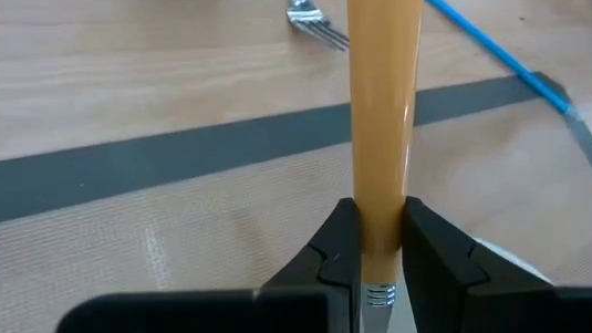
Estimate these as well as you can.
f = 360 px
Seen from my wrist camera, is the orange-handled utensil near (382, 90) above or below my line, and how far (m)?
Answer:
Up: 0.040 m
